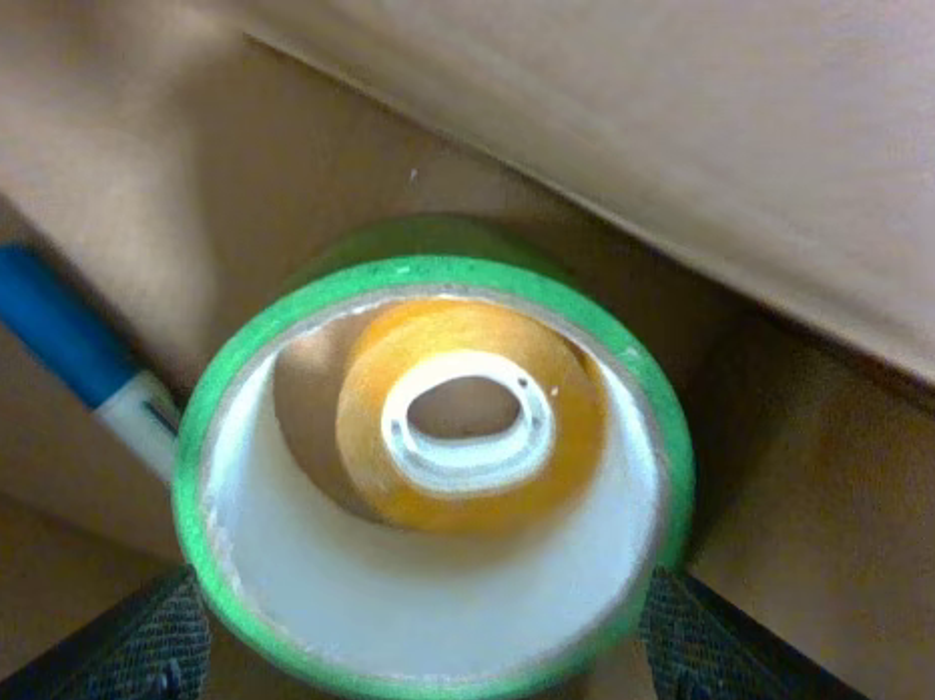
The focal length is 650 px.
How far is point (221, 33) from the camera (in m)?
0.132
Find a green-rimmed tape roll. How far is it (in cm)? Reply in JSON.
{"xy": [281, 558], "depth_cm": 13.8}
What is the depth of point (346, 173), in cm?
14.2
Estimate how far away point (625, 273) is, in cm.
15.1
